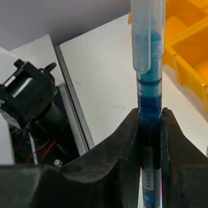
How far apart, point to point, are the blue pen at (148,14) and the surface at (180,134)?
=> Approximately 4.4 cm.
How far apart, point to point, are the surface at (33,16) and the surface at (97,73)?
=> Approximately 22.4 cm.
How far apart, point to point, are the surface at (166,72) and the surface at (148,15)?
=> Approximately 47.9 cm.
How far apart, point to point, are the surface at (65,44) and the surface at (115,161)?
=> Approximately 66.5 cm.
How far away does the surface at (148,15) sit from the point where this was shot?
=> Approximately 9.2 cm.
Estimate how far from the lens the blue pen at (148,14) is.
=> Approximately 9.2 cm.
